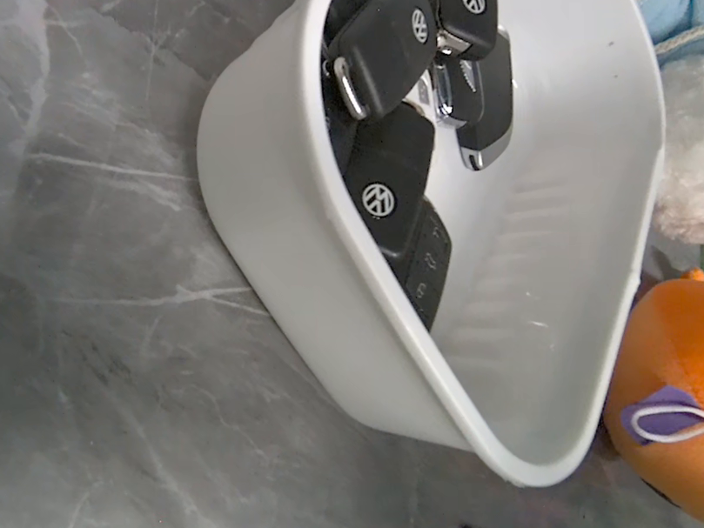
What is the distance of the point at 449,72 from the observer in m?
0.282

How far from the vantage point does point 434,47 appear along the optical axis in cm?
25.2

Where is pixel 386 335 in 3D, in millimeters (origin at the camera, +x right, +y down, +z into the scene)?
(7, 17, 165)

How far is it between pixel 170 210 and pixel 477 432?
0.345 ft

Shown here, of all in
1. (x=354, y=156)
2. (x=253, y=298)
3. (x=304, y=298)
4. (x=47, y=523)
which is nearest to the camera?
(x=47, y=523)

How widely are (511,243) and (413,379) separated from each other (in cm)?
15.3

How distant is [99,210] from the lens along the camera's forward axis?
160 mm

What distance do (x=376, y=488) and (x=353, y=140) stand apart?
0.124 metres

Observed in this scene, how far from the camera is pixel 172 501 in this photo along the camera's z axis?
169mm

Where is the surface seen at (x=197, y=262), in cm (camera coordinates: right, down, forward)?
(-5.1, 0.0, 18.5)

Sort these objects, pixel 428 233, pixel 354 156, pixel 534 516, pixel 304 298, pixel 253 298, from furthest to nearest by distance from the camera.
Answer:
pixel 534 516 > pixel 428 233 > pixel 354 156 > pixel 253 298 > pixel 304 298

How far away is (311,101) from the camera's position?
5.51 inches

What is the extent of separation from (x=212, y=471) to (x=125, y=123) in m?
0.106

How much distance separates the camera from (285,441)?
0.206 m

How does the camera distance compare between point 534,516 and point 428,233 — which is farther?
point 534,516

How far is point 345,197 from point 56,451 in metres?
0.097

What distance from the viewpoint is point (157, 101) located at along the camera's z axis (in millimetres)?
181

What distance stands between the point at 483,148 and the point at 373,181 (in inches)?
4.15

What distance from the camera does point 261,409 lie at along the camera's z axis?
7.83 inches

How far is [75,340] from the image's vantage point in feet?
0.492

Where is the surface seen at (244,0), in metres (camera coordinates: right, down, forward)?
(-0.041, -0.095, 0.218)

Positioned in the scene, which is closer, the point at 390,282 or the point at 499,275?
the point at 390,282

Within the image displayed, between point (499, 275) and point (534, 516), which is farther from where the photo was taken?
point (534, 516)
